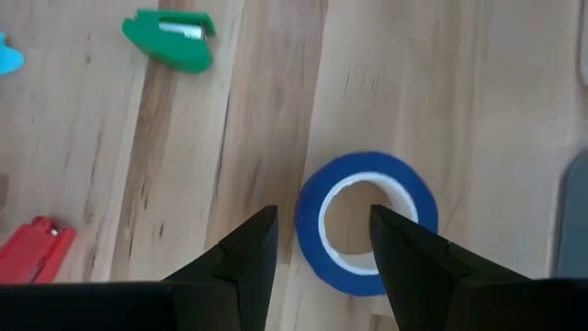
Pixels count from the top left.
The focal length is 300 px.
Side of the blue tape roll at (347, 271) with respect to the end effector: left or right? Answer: Right.
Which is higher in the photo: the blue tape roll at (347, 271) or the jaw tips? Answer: The jaw tips.
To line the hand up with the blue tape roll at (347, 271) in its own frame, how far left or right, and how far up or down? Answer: 0.4in right, then 1.2in down.
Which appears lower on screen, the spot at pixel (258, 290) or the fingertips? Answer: The spot at pixel (258, 290).
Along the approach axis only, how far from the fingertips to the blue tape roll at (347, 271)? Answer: ~0.3in.
